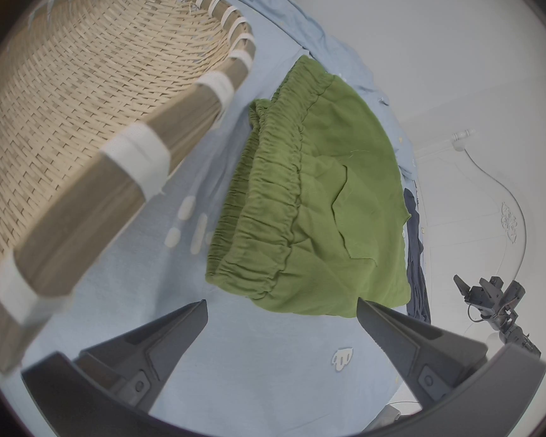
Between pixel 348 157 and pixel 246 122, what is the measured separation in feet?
0.380

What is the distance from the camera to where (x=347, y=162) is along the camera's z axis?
0.558 feet

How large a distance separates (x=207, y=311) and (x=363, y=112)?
21.3 cm

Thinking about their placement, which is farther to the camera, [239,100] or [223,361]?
[239,100]

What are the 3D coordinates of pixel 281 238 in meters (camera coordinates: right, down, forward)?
(0.004, 0.010, 0.086)

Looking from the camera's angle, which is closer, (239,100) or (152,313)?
(152,313)

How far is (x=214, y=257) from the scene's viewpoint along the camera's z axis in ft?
0.315

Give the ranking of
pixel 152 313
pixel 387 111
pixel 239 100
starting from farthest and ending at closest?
1. pixel 387 111
2. pixel 239 100
3. pixel 152 313

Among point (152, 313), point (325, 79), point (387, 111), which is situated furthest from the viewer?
point (387, 111)

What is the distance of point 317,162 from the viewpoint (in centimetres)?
11.9

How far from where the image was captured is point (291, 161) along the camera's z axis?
0.322ft

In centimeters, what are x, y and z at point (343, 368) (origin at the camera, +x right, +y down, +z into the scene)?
(9.3, 20.5, 16.0)

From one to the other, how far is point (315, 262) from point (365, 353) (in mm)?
255

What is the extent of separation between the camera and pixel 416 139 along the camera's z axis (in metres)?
1.020

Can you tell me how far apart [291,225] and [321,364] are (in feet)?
0.569

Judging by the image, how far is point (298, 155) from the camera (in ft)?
0.339

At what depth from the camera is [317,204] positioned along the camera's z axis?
0.327 feet

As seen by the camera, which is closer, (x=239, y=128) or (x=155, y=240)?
(x=155, y=240)

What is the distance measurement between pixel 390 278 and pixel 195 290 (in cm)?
25.0

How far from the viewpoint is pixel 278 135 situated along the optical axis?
3.84 inches

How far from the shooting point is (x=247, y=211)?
8.5 cm

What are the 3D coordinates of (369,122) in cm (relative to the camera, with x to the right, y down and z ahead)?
(10.0, -10.2, 14.1)

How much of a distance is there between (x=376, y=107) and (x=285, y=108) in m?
0.560
